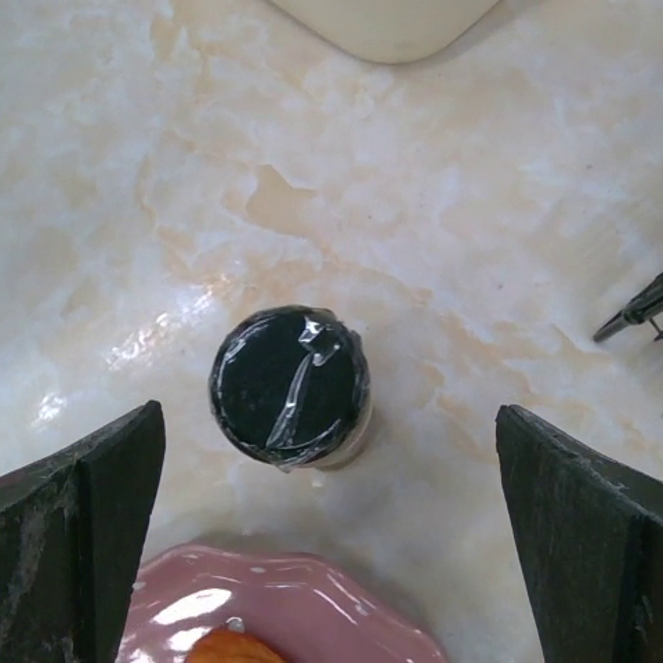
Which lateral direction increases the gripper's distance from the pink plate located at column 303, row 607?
right
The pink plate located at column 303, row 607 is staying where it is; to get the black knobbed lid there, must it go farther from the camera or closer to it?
farther
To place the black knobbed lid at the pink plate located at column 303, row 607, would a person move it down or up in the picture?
down
